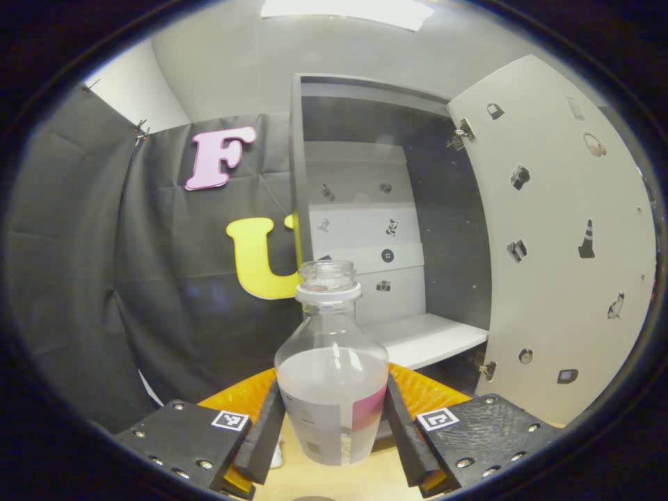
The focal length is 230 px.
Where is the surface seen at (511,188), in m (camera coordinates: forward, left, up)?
(0.300, -0.327, 0.132)

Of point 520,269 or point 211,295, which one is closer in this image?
point 520,269

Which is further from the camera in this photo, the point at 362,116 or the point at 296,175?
the point at 362,116

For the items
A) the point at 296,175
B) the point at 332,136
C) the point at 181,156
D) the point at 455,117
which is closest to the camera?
the point at 296,175

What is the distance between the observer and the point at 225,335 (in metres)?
0.656

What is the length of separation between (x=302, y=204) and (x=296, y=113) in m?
0.186

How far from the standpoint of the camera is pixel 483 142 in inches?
13.05

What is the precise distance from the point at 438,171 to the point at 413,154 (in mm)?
149

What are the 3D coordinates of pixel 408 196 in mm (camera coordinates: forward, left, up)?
(685, -244, 202)

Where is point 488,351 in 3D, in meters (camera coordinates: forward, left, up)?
(0.359, -0.345, -0.251)

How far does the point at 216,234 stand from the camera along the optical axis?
2.325ft

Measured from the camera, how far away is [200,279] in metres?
0.663

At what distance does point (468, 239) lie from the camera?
455 mm

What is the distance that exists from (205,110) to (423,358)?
101.24 inches

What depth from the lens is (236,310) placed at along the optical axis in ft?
2.239

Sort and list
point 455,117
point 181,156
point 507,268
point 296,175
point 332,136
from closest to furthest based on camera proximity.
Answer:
point 296,175, point 507,268, point 455,117, point 332,136, point 181,156

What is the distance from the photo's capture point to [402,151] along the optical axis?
0.682 meters

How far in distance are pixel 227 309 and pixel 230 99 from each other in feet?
7.365

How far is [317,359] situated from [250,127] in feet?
3.548

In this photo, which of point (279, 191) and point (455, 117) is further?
point (279, 191)

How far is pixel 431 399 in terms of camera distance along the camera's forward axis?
8.1 cm

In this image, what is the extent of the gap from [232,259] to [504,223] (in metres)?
0.779

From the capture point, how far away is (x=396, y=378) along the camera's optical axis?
0.109 meters
